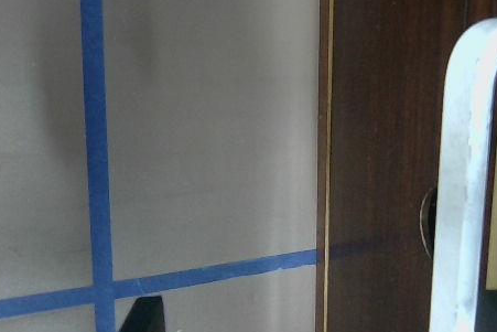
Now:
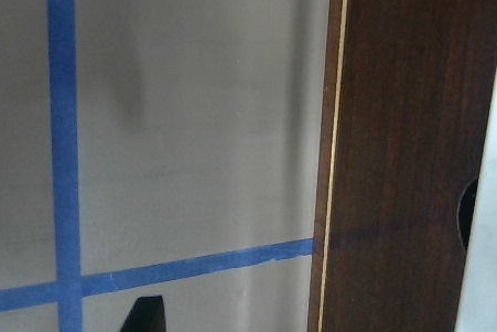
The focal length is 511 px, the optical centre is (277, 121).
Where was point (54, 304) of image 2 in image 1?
[91, 305]
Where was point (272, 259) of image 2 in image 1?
[279, 268]
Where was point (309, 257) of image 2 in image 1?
[313, 266]
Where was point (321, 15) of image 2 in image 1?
[312, 54]
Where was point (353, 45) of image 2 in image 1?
[338, 79]
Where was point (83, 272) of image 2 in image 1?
[114, 278]
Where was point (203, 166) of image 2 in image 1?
[214, 186]
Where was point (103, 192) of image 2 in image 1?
[129, 210]
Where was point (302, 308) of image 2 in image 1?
[309, 313]
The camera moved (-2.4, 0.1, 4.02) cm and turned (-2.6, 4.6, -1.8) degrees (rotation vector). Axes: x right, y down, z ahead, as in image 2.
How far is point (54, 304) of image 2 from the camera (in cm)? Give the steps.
In image 1: (91, 305)
Lens distortion: small
Corrected for the turn = (91, 305) rotated by (2.6, -4.6, 1.8) degrees = (41, 278)
Disparity in y = 278 - 304 = -26 px
Pixels from centre = 278 - 121 = 157 px
Depth = (focal length × move down - pixels from centre × move ahead) / disparity = (511 × 0.1 - 157 × 4.02) / (-26) = (51.1 - 631.14) / (-26) = -580.04 / (-26) = 22.3 cm
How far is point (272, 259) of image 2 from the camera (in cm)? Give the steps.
In image 1: (279, 268)
Lens distortion: small
Corrected for the turn = (279, 268) rotated by (2.6, -4.6, 1.8) degrees = (234, 243)
Disparity in x = 234 - 272 = -38 px
Pixels from centre = 234 - 277 = -43 px
Depth = (focal length × move right - pixels from centre × move ahead) / disparity = (511 × (-2.4) - (-43) × 4.02) / (-38) = (-1226.4 - (-172.86)) / (-38) = -1053.54 / (-38) = 27.7 cm
